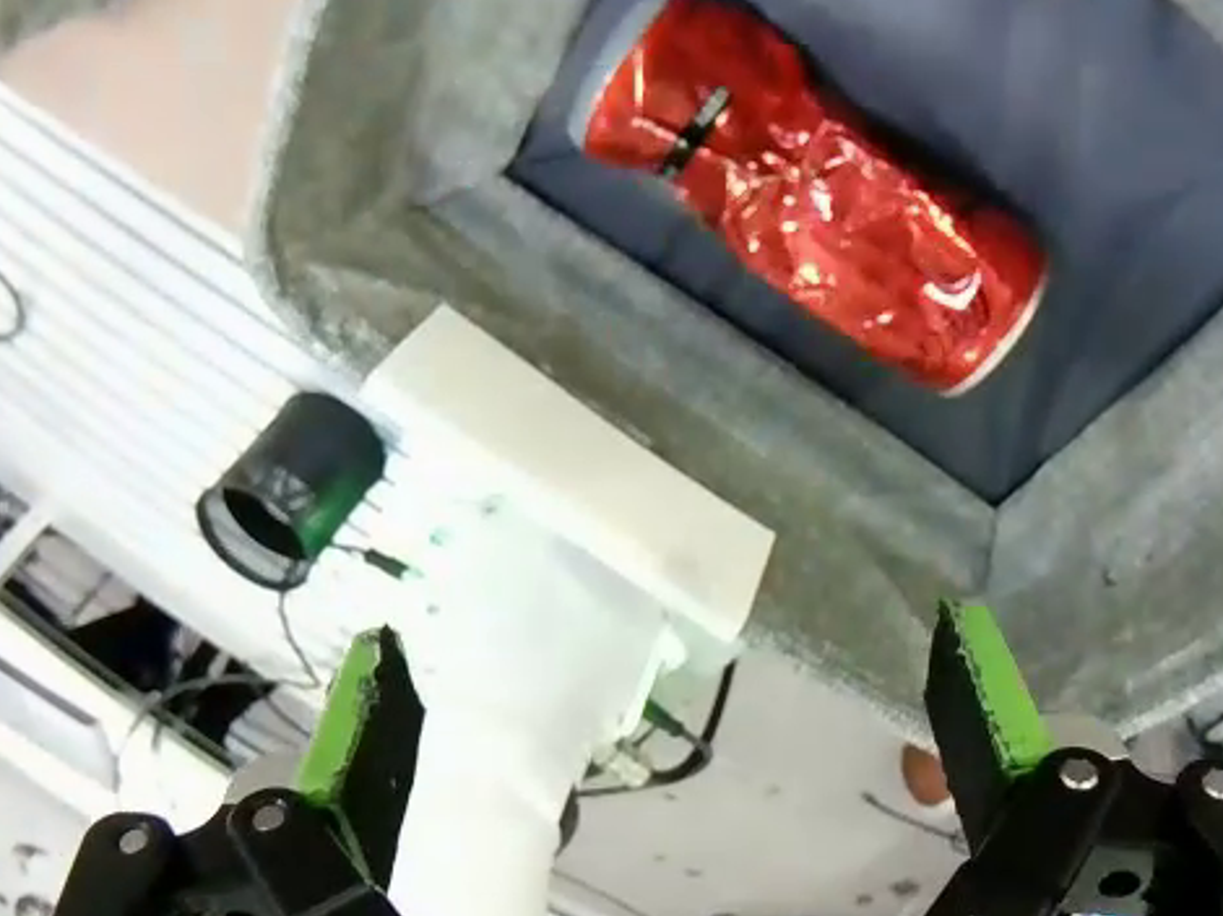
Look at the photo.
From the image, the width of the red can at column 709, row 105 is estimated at 4.7cm.
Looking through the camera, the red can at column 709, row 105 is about 22.6cm away.
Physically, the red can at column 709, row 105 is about 12.1cm in length.
